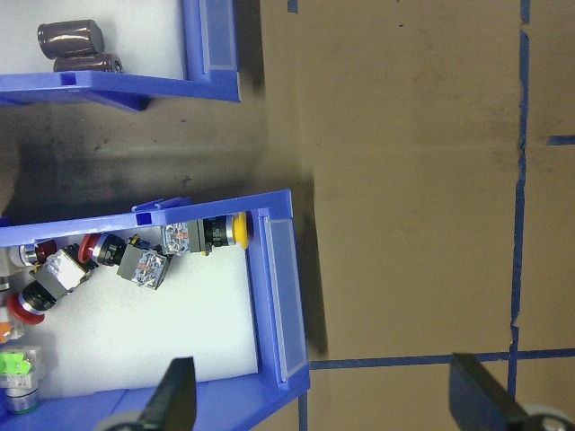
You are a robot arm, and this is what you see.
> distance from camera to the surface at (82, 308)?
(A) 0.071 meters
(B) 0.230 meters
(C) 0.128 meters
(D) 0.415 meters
D
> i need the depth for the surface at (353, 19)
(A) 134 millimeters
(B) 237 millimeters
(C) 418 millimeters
C
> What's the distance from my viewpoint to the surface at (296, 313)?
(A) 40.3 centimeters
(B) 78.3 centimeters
A
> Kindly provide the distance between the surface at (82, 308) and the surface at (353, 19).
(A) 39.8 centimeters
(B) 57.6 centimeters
A
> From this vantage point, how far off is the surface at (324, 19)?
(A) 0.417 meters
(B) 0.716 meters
A
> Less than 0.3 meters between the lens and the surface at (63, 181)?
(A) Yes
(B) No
B
